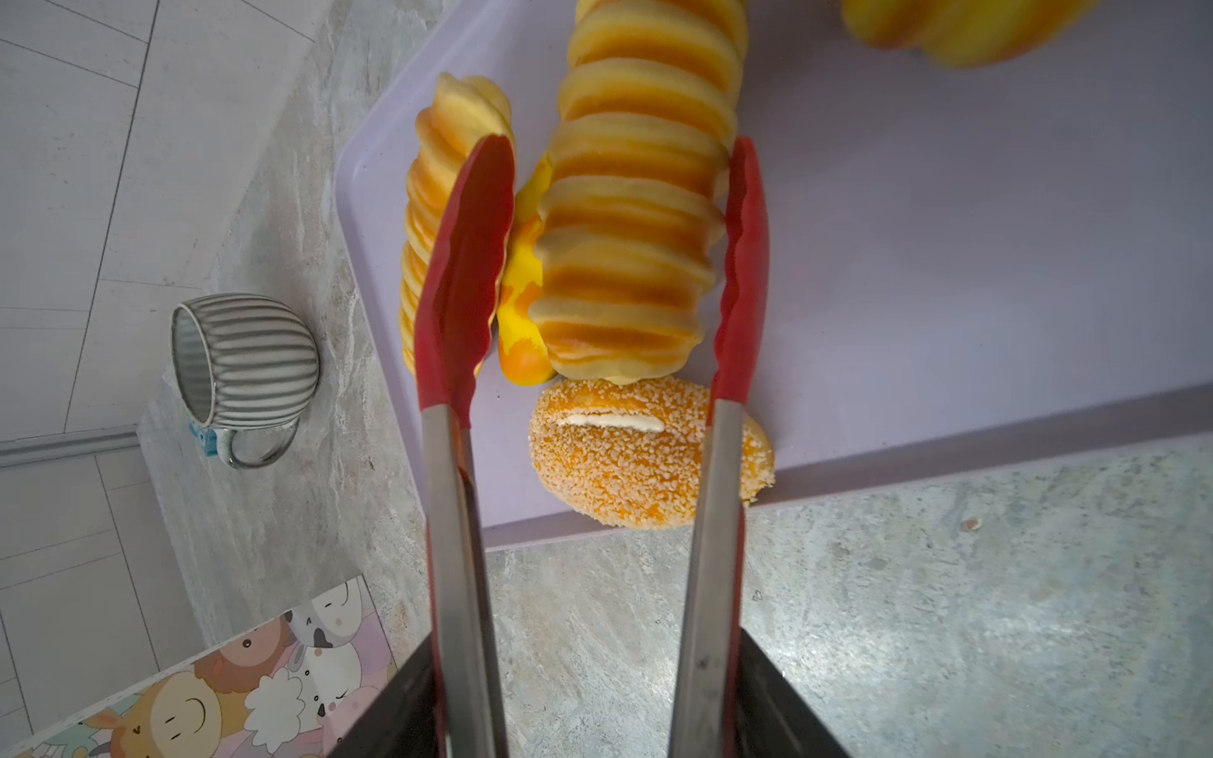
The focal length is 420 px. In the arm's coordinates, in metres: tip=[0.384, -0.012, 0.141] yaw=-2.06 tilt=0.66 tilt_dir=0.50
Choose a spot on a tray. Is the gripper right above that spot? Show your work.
Tray: at (952, 295)
Going straight down, the gripper lands at: (579, 653)
Gap right in the picture ≈ 0.074 m
Gap up in the picture ≈ 0.080 m
Picture right, in the arm's axes = (cos(yaw), sin(yaw)) = (cos(-2.06), sin(-2.06)) = (-0.470, -0.883)
Picture up, in the arm's axes = (-sin(yaw), cos(yaw)) = (0.883, -0.470)
Move = gap right × picture right + gap up × picture up = 0.074 × (-0.470, -0.883) + 0.080 × (0.883, -0.470) = (0.036, -0.103) m
Target = tip + move = (0.384, -0.012) + (0.036, -0.103) = (0.420, -0.115) m
Length of the move = √(0.036² + (-0.103)²) = 0.109 m
Lined up (within 0.02 m)? 0.109 ≥ 0.02, so no
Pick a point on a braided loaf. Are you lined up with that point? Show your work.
Braided loaf: at (630, 228)
Going straight down, the gripper lands at: (579, 653)
Gap right in the picture ≈ -0.016 m (measured parallel to the ground, though from here the point appears right of the landing spot)
Gap up in the picture ≈ 0.099 m
Picture right, in the arm's axes = (cos(yaw), sin(yaw)) = (cos(-2.06), sin(-2.06)) = (-0.470, -0.883)
Picture up, in the arm's axes = (-sin(yaw), cos(yaw)) = (0.883, -0.470)
Move = gap right × picture right + gap up × picture up = -0.016 × (-0.470, -0.883) + 0.099 × (0.883, -0.470) = (0.095, -0.032) m
Target = tip + move = (0.384, -0.012) + (0.095, -0.032) = (0.479, -0.044) m
Length of the move = √(0.095² + (-0.032)²) = 0.100 m
Lined up (within 0.02 m)? 0.100 ≥ 0.02, so no
